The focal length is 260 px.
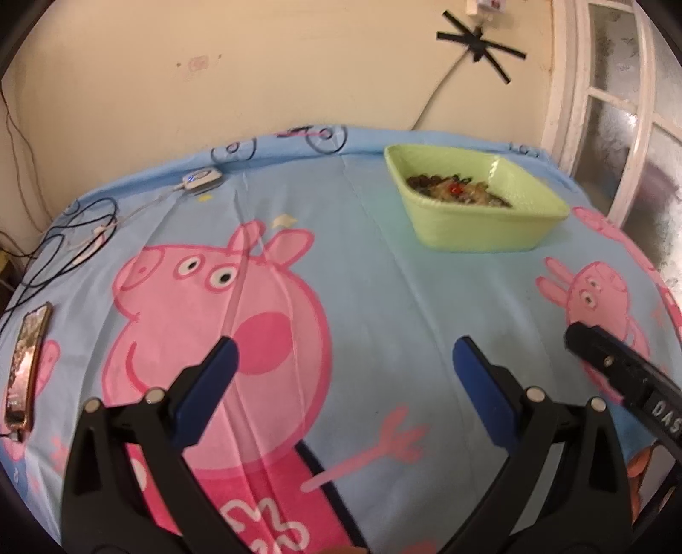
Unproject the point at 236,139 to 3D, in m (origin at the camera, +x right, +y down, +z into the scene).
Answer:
(-0.186, -0.228, 0.387)

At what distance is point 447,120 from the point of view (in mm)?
422

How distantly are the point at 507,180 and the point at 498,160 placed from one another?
3.1cm

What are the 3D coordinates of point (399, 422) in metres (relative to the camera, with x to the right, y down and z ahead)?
(0.028, 0.077, 0.117)

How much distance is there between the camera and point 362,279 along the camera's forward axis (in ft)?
0.637

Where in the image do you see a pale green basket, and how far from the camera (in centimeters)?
(477,229), 19.0 centimeters

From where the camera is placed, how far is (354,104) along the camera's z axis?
1.269 feet

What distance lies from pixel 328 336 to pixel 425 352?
2.35 inches

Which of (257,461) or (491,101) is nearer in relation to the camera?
(257,461)

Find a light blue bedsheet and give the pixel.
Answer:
(375, 298)

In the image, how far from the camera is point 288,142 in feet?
1.245

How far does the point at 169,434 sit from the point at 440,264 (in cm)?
20.6

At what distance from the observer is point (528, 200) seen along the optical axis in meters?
0.238

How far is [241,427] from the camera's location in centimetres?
11.3

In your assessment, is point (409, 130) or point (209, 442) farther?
point (409, 130)

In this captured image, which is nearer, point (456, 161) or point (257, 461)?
point (257, 461)

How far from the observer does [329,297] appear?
7.16 inches

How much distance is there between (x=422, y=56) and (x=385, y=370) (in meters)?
0.491

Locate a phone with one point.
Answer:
[25, 366]

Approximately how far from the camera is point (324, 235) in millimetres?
236
